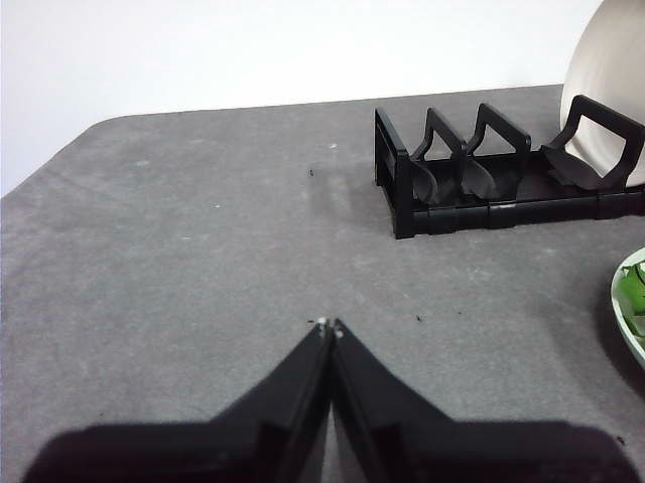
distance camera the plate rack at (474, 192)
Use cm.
42

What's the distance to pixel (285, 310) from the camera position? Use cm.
33

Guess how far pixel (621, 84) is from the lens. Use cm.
44

